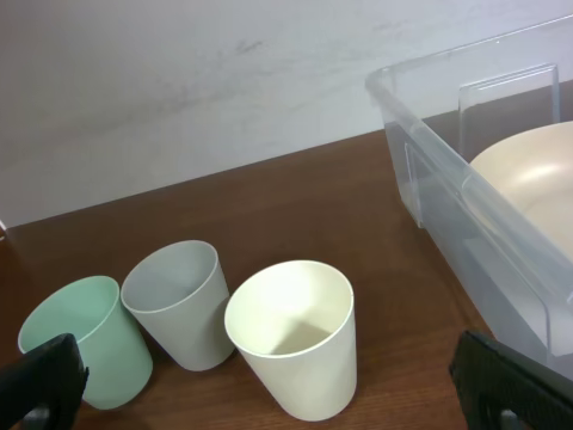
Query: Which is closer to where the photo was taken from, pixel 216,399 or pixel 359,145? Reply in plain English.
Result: Between pixel 216,399 and pixel 359,145, the one more in the foreground is pixel 216,399.
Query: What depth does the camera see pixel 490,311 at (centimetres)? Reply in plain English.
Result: Measured from the camera, pixel 490,311 is 27.0 centimetres away.
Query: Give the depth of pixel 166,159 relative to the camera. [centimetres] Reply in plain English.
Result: By my estimate, pixel 166,159 is 62.5 centimetres from the camera.
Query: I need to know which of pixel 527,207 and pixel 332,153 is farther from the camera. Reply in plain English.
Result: Of pixel 527,207 and pixel 332,153, the one with the larger depth is pixel 332,153.
